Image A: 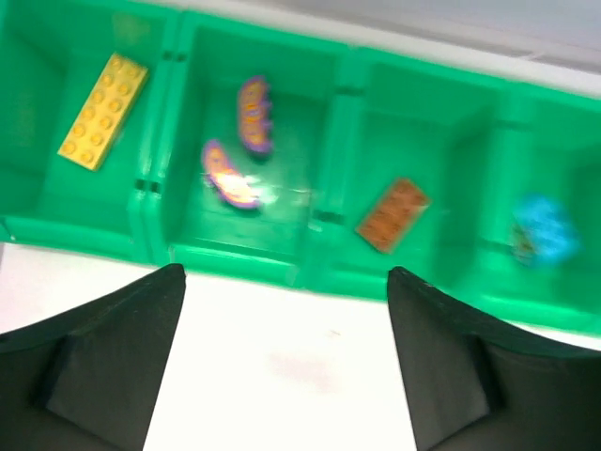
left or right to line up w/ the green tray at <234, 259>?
Left
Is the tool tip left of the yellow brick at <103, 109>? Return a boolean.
False
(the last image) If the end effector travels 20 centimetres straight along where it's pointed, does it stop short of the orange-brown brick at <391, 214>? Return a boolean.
False
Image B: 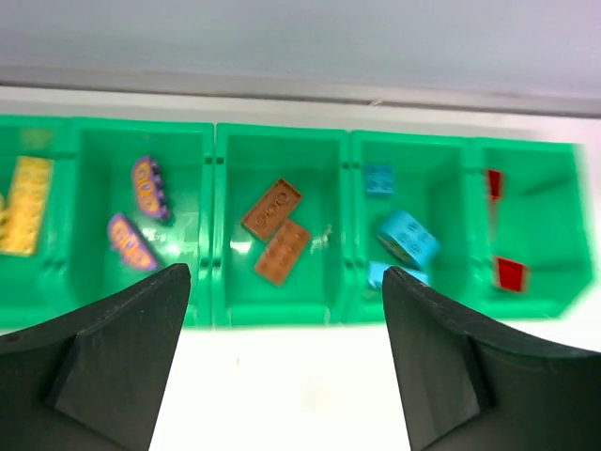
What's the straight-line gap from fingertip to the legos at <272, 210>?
23.5 centimetres
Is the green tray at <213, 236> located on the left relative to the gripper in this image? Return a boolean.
True
